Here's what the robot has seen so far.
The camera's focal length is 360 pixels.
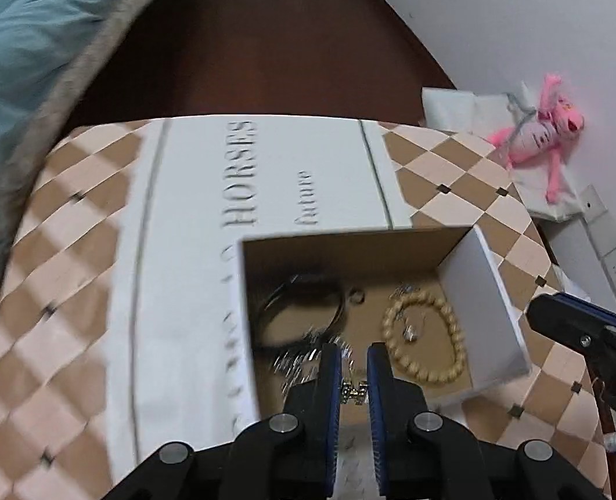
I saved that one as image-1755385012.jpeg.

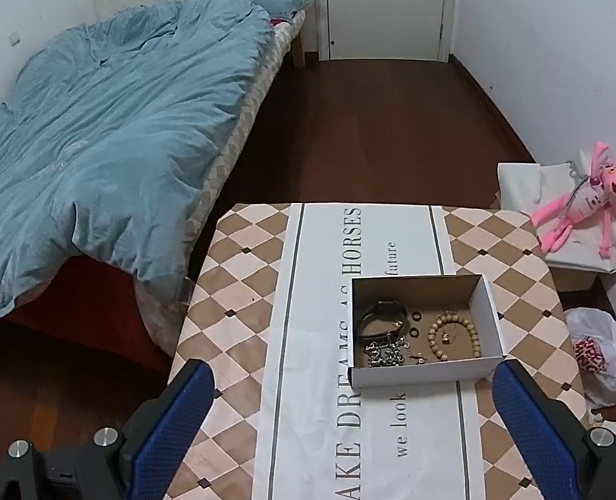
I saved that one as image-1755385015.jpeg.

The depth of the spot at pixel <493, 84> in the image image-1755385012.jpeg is 98.2 cm.
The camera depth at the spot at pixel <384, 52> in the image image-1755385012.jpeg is 143.7 cm.
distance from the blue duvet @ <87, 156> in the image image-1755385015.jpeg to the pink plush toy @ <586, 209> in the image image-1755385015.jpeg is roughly 121.9 cm
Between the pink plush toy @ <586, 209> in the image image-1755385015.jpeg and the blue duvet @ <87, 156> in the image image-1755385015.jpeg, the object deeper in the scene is the pink plush toy.
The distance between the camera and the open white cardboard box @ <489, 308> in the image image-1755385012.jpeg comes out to 23.4 cm.
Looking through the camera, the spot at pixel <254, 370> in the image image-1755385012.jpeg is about 24.1 cm away.
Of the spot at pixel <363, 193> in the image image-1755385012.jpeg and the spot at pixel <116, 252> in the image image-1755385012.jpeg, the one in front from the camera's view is the spot at pixel <116, 252> in the image image-1755385012.jpeg.
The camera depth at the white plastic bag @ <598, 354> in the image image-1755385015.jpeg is 60.5 cm.
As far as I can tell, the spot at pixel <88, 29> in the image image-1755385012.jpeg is 44.0 cm from the camera.
